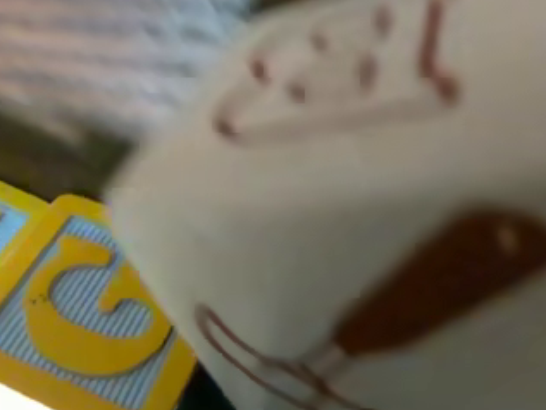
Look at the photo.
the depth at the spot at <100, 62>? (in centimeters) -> 6.5 cm
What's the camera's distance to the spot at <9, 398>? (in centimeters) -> 7.1 cm
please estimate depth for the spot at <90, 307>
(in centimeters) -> 7.7 cm
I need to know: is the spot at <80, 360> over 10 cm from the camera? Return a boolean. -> false
